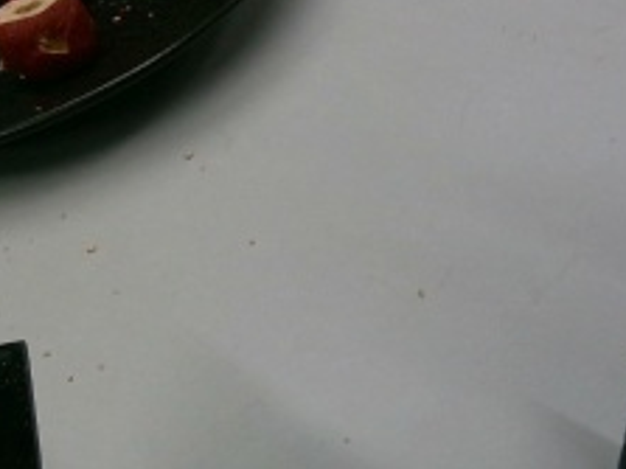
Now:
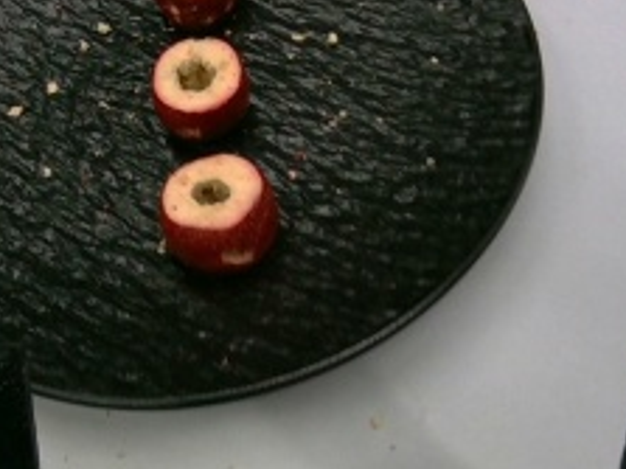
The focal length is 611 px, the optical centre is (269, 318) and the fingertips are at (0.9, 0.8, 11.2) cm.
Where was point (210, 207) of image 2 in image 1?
[26, 12]
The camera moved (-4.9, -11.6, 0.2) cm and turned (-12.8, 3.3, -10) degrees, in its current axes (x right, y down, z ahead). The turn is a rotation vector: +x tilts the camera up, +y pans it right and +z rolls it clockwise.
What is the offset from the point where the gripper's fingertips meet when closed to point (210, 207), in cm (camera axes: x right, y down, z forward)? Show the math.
Match in image 1: (26, 12)
Lens distortion: small
With the camera's turn undone = (26, 12) rotated by (12.8, -3.3, 10) degrees = (21, -247)
Disparity in y = -247 - 207 = -454 px
Pixels from centre = -247 - 318 = -565 px
Depth = (focal length × move down - pixels from centre × move ahead) / disparity = (611 × (-11.6) - (-565) × 0.2) / (-454) = (-7087.6 - (-113)) / (-454) = -6974.6 / (-454) = 15.4 cm
Right of the camera = (x - centre x) × depth / focal length = (210 - 269) × 15.4 / 611 = -1.5 cm
Down from the camera = (y - centre y) × depth / focal length = (207 - 318) × 15.4 / 611 = -2.8 cm
Offset = (right, down, depth) - fingertips = (-1.5, -2.8, 15.4) - (0.9, 0.8, 11.2) = (-2.4, -3.6, 4.2) cm
Would the fingertips close on that exact spot? no
